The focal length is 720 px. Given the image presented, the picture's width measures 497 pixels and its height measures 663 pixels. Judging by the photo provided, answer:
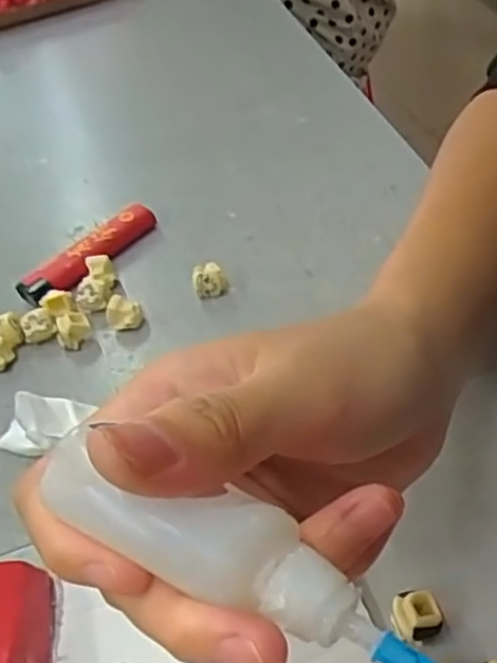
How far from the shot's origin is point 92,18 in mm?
608

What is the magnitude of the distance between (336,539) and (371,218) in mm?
250

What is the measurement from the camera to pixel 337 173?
1.333 ft

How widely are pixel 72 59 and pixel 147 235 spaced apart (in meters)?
0.249

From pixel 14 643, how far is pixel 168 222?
24.1cm

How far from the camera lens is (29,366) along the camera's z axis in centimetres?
34.6

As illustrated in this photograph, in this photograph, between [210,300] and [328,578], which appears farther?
[210,300]

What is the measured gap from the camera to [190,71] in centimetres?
50.2

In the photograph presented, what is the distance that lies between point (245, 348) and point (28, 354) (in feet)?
0.658

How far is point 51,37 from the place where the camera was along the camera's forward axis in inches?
23.82

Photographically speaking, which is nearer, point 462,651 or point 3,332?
point 462,651

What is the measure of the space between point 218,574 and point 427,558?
0.409 feet

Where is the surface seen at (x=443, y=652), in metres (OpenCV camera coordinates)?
(0.062, 0.103, 0.212)

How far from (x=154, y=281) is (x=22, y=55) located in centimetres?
30.1

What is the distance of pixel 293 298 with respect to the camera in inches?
13.61

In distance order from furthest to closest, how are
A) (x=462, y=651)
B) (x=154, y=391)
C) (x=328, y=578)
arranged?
(x=462, y=651) > (x=154, y=391) > (x=328, y=578)

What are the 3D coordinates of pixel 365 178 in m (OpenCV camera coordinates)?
(0.064, -0.081, 0.400)

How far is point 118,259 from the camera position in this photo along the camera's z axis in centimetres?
39.3

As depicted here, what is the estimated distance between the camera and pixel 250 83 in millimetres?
487

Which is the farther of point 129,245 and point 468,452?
point 129,245

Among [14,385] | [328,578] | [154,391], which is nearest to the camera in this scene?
[328,578]

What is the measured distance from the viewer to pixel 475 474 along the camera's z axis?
25.8cm

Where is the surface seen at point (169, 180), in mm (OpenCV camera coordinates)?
(-43, -83, 427)
